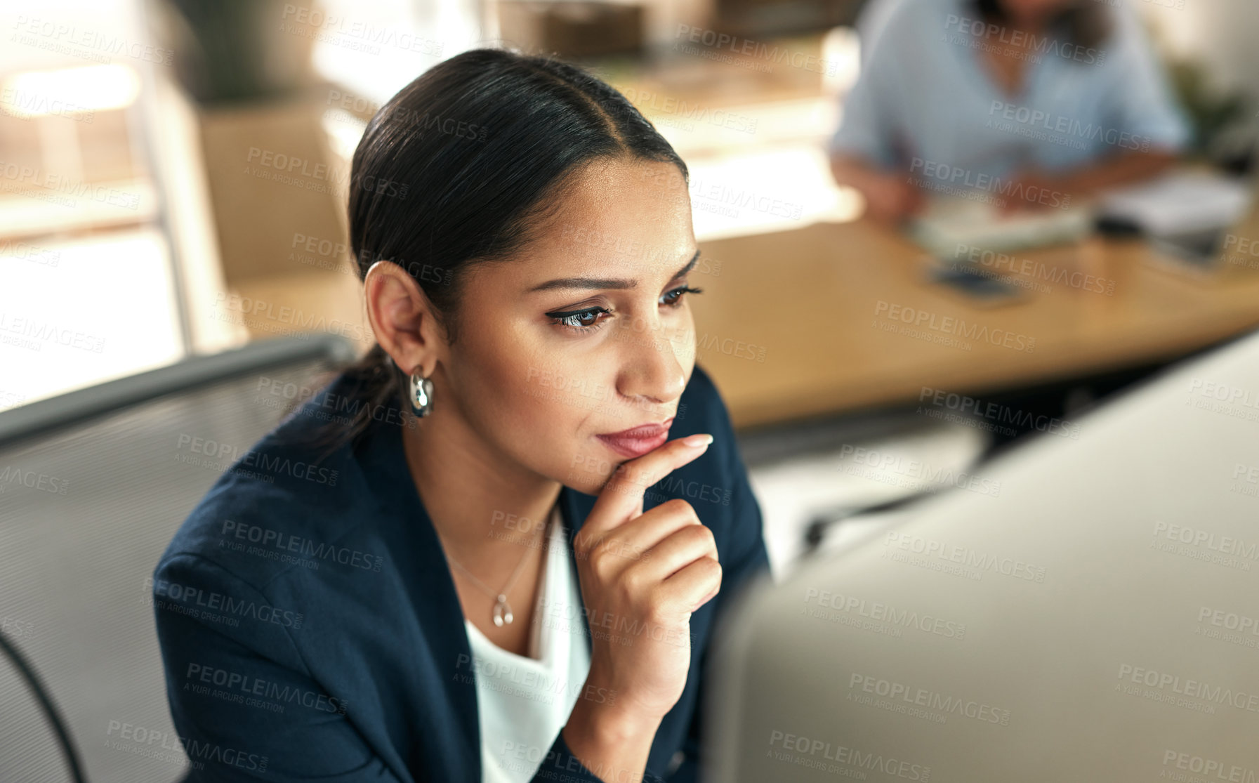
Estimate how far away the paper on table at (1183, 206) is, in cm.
208.4
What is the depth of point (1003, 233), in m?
2.076
